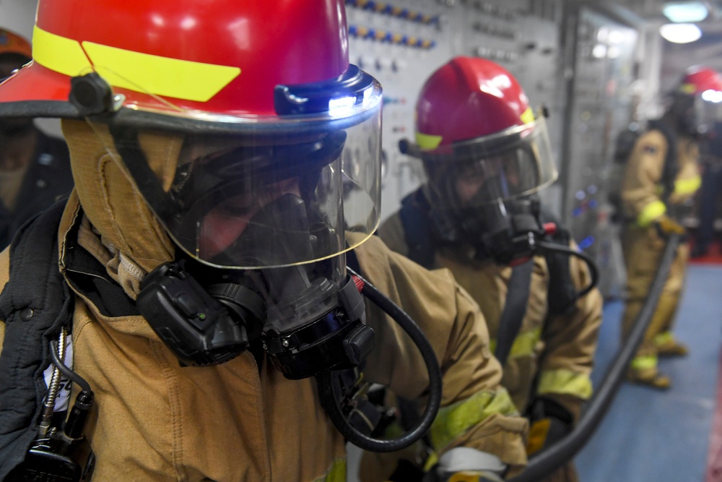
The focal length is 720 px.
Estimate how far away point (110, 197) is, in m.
1.12
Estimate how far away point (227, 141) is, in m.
1.07
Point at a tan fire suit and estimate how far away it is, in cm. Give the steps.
Pixel: (649, 236)
Endpoints: (645, 371), (660, 132)
Size in the image = √((660 - 645)² + (371 - 132)²) = 239 px
True size ≈ 137.0 cm
Depth = focal length · true size / size in the image = 720 · 137.0 / 239 = 412.7 cm
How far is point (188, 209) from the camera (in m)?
1.11
